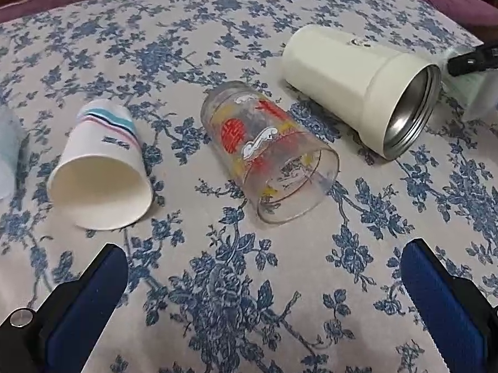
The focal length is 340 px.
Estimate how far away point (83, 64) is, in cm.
38.1
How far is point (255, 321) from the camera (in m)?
0.188
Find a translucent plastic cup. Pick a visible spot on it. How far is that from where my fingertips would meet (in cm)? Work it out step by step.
Where the fingertips would meet: pixel (265, 237), depth: about 13.1 cm
Translucent plastic cup: pixel (236, 116), depth: about 23.7 cm
Ahead = object depth - fingertip depth = 23.7 - 13.1 = 10.6 cm
Right of the fingertips: about -2.0 cm
Down from the fingertips: about -5.8 cm
Total distance = sqrt(ahead^2 + right^2 + down^2) = sqrt(10.6^2 + (-2.0)^2 + (-5.8)^2) = 12.2 cm
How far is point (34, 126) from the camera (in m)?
0.297
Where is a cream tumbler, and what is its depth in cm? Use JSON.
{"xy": [383, 91], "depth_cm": 24.0}
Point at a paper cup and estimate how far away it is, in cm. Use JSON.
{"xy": [98, 183], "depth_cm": 20.4}
